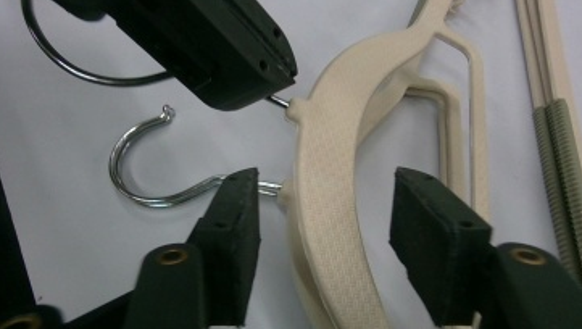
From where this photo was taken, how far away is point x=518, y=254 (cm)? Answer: 6.6 cm
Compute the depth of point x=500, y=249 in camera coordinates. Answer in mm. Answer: 67 mm
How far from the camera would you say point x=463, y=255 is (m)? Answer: 0.069 m
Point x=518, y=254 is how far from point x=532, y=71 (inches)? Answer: 6.7 in
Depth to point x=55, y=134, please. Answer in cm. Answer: 17.0 cm
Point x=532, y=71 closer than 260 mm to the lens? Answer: Yes
